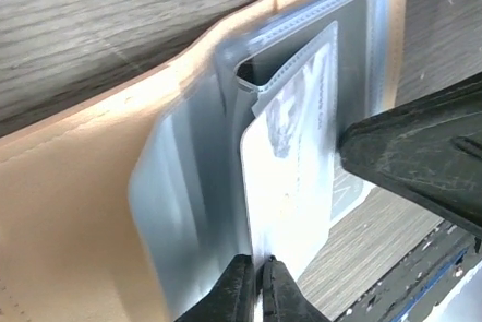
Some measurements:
Between the tan card holder at pixel (20, 204) and the image centre, which has the smaller pixel x-coordinate, the centre or the object? Answer in JSON.
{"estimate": "the object"}
To centre the tan card holder at pixel (20, 204), which direction would be counterproductive to pan, left or right? Answer in JSON.
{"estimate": "right"}
